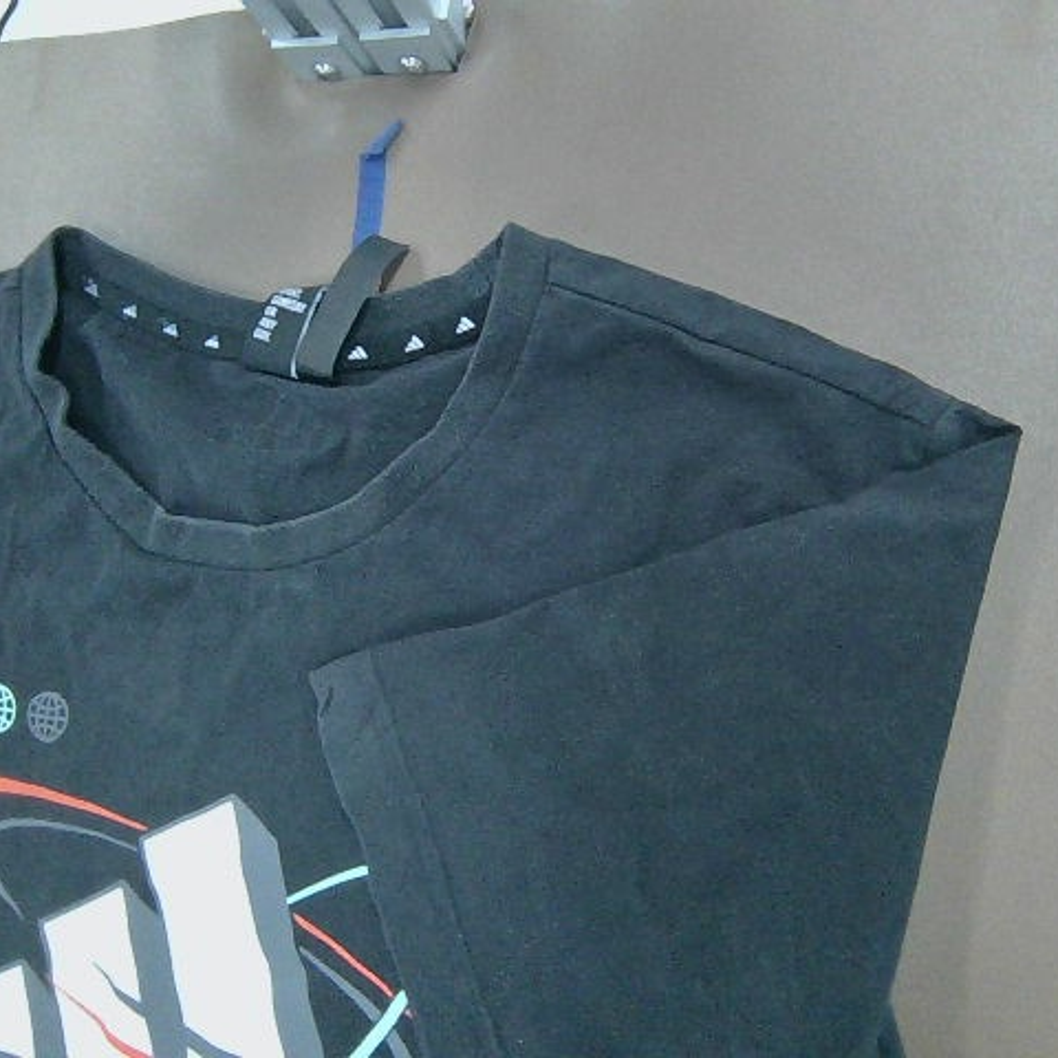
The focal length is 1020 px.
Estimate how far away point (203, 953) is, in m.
0.332
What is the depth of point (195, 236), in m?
0.380
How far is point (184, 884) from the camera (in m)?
0.338
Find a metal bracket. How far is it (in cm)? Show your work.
Pixel: (327, 38)
Endpoints: (270, 40), (466, 40)
Size in the image = 466 - 270 = 196 px
Actual size ≈ 6.8 cm
Distance = focal length * actual size / size in the image = 1020 * 6.8 / 196 = 35.4 cm
